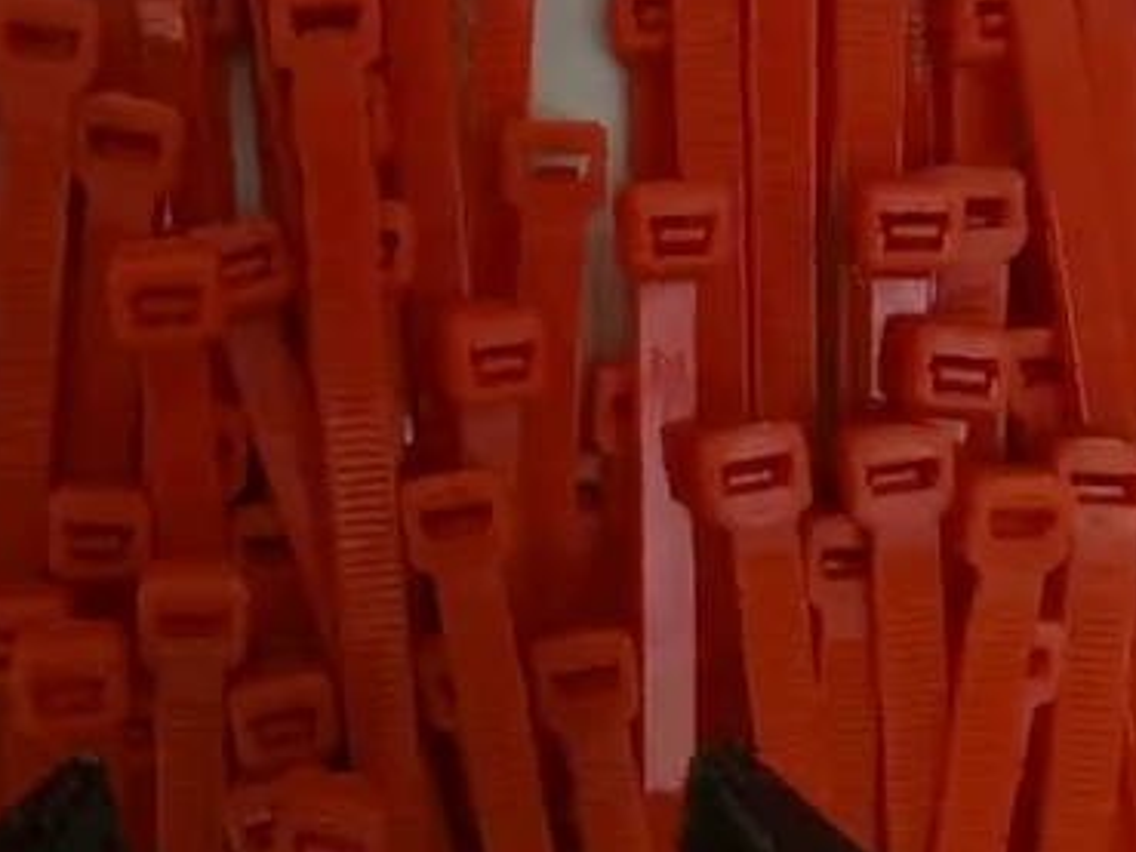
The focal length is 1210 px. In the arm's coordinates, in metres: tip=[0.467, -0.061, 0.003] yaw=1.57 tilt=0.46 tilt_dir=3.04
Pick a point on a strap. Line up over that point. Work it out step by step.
Strap: pixel (454, 515)
Where the gripper would land: (395, 764)
Error right in the picture ≈ 0.005 m
Error up in the picture ≈ 0.022 m
Picture right, in the arm's axes = (cos(yaw), sin(yaw)) = (cos(1.57), sin(1.57)) = (0.001, 1.000)
Picture up, in the arm's axes = (-sin(yaw), cos(yaw)) = (-1.000, 0.001)
Move = error right · picture right + error up · picture up = 0.005 · (0.001, 1.000) + 0.022 · (-1.000, 0.001) = (-0.022, 0.005) m
New position = tip + move = (0.467, -0.061) + (-0.022, 0.005) = (0.445, -0.056) m
Length of the move = √((-0.022)² + 0.005²) = 0.023 m
Already lined up (within 0.02 m)? 0.023 ≥ 0.02, so no
